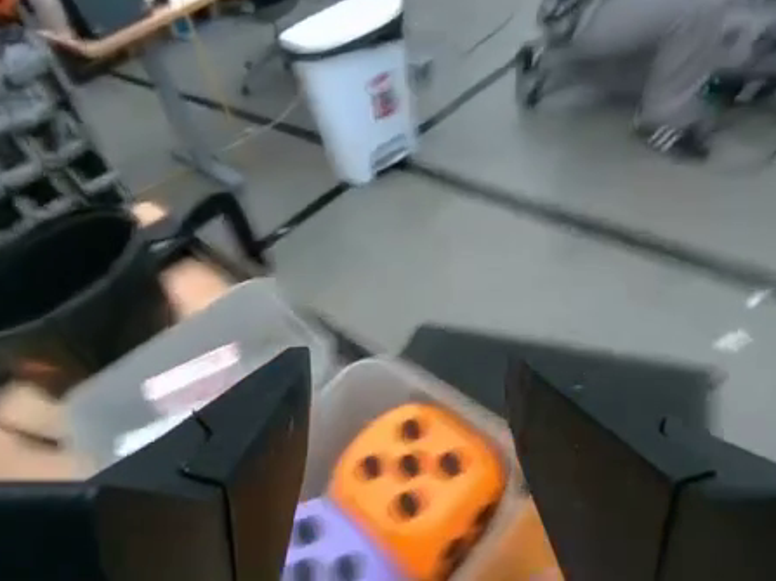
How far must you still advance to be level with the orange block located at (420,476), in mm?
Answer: Around 159 millimeters.
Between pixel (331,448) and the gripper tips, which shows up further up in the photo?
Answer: The gripper tips.
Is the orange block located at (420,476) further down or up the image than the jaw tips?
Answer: Down.
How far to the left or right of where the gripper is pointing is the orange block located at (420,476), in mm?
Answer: 29 millimeters to the right.
